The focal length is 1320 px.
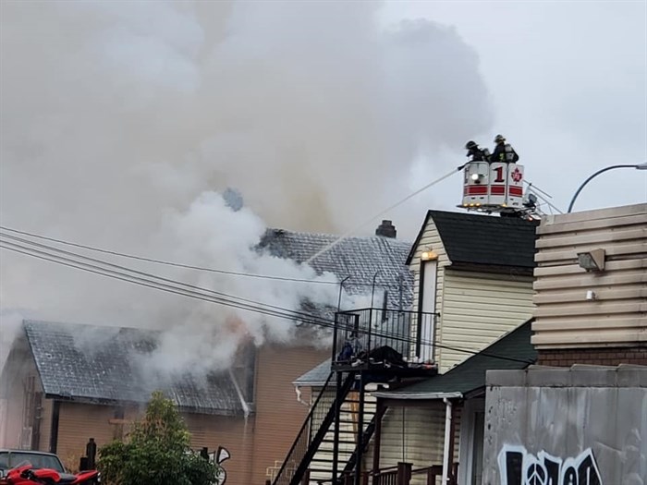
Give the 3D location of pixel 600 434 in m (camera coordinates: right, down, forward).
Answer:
(2.85, 1.98, 13.63)

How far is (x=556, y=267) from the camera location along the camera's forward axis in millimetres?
16844

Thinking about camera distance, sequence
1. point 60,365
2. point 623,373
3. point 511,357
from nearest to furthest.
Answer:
point 623,373 → point 511,357 → point 60,365

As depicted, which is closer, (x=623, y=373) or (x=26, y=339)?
(x=623, y=373)

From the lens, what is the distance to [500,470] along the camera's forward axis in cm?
1538

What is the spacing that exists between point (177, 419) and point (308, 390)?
8.06 metres

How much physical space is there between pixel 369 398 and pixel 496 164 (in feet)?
21.4

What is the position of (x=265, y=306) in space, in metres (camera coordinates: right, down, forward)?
(-1.64, 1.81, 37.62)

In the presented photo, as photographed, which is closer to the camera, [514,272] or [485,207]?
[514,272]

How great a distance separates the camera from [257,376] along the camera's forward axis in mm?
38625

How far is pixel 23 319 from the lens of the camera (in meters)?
38.6

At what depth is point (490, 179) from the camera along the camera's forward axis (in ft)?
104

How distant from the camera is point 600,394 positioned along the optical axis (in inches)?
541

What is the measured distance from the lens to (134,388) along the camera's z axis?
37.6 metres

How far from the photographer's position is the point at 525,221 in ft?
92.1

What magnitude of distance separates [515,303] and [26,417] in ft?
59.6

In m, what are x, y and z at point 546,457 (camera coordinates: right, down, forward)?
(2.44, 2.36, 14.47)

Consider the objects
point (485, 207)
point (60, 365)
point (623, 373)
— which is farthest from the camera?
point (60, 365)

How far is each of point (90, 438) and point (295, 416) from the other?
5999 millimetres

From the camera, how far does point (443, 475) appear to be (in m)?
24.0

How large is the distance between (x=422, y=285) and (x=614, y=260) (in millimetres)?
11734

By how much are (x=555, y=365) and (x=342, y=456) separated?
14.4 metres
